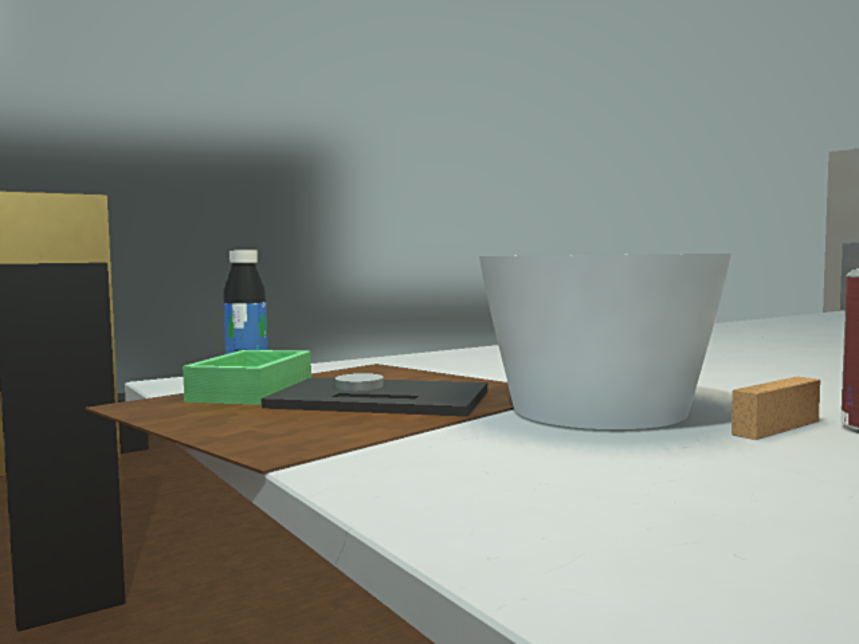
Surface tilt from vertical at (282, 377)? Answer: 0°
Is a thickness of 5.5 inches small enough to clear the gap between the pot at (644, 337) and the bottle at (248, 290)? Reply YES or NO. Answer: YES
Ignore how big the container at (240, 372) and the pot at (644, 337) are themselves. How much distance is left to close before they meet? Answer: 8.4 inches
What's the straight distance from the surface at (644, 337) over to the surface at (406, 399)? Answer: 8.7 inches
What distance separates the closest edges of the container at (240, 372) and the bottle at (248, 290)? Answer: 0.3 inches
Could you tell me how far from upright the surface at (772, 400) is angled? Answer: 0°
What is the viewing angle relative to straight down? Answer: 85°
